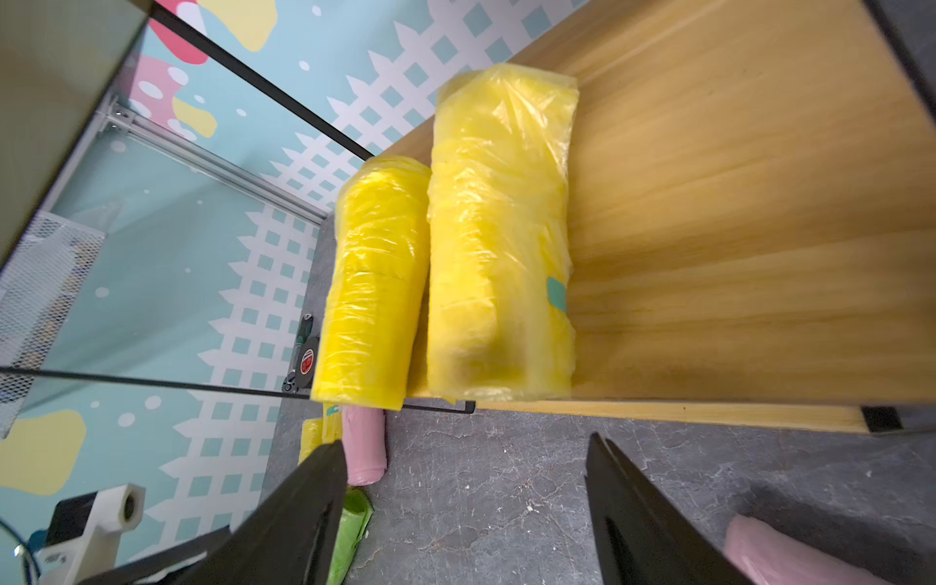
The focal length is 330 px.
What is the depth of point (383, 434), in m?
0.431
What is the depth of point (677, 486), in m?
0.230
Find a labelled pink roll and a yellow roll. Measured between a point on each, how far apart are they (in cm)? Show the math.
Labelled pink roll: pixel (362, 421), depth ≈ 41.6 cm
Yellow roll: pixel (381, 226), depth ≈ 17.4 cm
Difference across the image ≈ 20.9 cm
Depth difference = 41.6 − 17.4 = 24.2 cm
Straight-line distance = √(difference across the image² + depth difference²) = √(20.9² + 24.2²) = 32.0 cm
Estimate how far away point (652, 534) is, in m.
0.063
